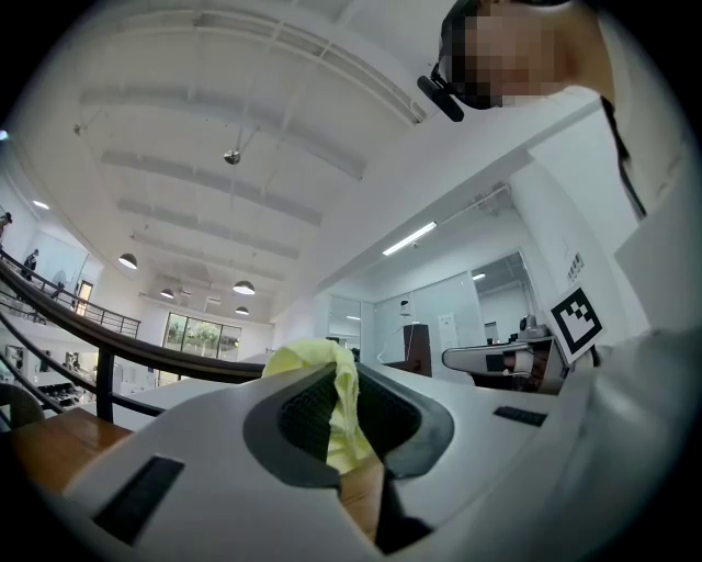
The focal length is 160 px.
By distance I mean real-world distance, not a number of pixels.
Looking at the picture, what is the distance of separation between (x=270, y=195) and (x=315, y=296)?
2.31m

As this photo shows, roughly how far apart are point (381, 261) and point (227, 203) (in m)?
4.08

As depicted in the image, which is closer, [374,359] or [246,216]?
[246,216]

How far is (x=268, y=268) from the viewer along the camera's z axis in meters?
5.00

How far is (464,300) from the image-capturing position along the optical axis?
2.67 metres

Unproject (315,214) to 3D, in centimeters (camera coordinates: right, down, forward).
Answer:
(-76.6, -147.1, 346.6)

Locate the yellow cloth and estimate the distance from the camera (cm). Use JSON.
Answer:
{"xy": [343, 381], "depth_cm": 8.8}

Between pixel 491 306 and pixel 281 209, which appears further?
pixel 491 306

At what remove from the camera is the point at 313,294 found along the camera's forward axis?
3390 millimetres

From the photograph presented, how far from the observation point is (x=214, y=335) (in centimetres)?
484.5

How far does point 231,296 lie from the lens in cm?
550.2

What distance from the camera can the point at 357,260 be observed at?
7.019ft

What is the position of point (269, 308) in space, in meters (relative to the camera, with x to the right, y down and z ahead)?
(-3.232, 1.116, 6.200)

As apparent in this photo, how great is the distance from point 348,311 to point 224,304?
4.76 m

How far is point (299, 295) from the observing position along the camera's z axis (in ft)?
11.88

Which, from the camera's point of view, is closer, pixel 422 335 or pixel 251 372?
pixel 251 372

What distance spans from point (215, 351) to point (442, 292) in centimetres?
720.7

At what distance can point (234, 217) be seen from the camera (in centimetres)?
322.6
